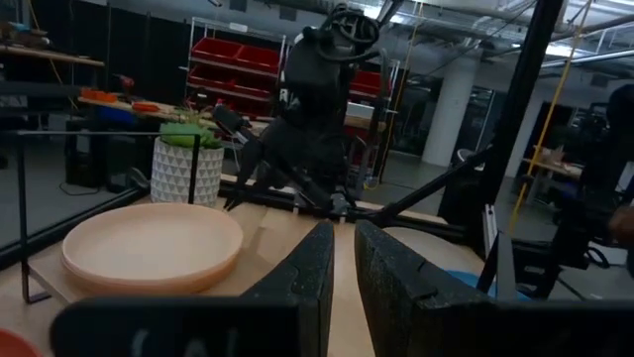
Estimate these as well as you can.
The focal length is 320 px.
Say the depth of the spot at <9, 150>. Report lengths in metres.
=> Approximately 3.10 meters
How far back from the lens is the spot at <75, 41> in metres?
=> Approximately 3.69 meters
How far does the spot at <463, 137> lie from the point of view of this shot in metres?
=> Approximately 4.85 meters
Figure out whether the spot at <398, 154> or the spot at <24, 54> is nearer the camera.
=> The spot at <24, 54>
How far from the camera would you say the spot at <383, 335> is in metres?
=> Approximately 0.08 meters
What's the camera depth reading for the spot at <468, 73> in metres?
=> Approximately 4.69 meters
